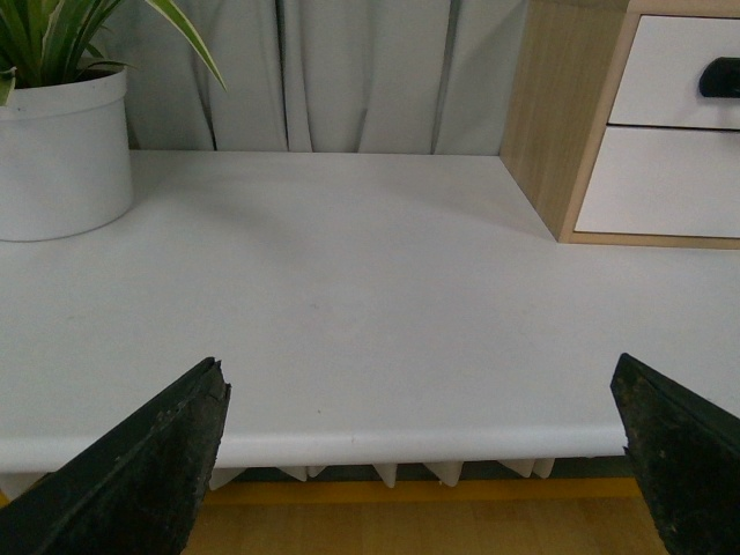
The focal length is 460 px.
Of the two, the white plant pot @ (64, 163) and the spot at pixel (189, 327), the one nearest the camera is the spot at pixel (189, 327).
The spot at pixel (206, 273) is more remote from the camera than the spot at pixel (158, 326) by 62 mm.
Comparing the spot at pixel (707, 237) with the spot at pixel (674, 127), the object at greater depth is the spot at pixel (707, 237).
